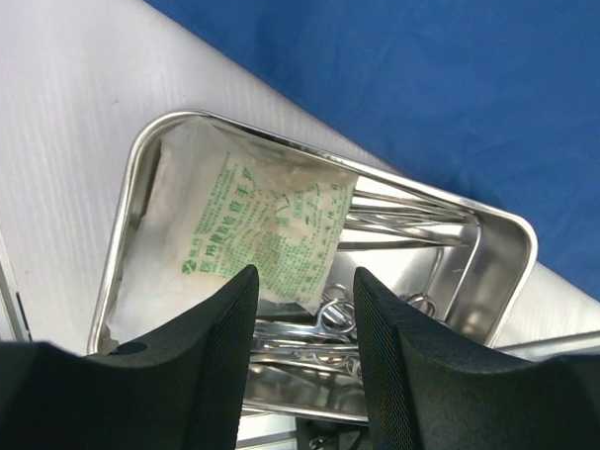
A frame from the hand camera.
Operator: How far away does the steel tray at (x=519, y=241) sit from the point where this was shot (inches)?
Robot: 9.4 inches
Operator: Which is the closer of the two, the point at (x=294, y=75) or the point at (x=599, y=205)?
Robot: The point at (x=294, y=75)
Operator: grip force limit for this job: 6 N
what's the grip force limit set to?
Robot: 6 N
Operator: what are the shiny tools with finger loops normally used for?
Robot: they're normally used for gripping or cutting things, like in medical work.
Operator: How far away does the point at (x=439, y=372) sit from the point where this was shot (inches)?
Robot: 2.1 inches
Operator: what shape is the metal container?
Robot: rectangular with rounded corners
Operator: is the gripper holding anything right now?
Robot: doesn't look like it, nothing's between the fingers
